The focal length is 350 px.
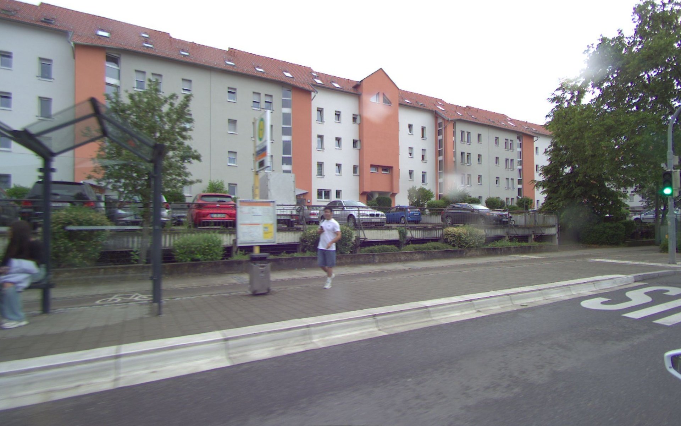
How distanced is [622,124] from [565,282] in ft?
46.7

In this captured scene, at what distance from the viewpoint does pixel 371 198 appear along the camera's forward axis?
118 feet

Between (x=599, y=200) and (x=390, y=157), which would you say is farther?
(x=390, y=157)

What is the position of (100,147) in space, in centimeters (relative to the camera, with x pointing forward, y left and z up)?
(921, 641, 173)

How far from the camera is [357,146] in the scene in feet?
124

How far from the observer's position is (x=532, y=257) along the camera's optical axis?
14.0 metres

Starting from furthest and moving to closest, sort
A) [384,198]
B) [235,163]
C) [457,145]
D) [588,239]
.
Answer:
1. [457,145]
2. [384,198]
3. [235,163]
4. [588,239]

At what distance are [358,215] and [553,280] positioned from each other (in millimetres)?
9035

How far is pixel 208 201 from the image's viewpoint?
12.6 m

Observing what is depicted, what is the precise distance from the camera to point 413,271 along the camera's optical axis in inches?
389

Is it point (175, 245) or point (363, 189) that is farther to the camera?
point (363, 189)

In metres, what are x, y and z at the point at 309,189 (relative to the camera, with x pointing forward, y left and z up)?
(32.89, 3.13, 2.35)

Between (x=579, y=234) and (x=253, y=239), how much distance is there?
86.9ft

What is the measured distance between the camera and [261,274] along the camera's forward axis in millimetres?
6669

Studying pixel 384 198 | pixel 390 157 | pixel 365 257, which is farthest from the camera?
pixel 390 157

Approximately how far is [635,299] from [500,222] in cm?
1399

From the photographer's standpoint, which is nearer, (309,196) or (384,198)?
(309,196)

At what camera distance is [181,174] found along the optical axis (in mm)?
11062

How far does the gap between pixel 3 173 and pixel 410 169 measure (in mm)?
36224

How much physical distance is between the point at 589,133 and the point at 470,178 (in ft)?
92.4

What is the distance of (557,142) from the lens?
23981mm

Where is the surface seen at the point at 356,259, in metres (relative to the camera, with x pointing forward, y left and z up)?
(12.84, -0.48, -1.55)

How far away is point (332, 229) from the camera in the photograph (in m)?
7.65
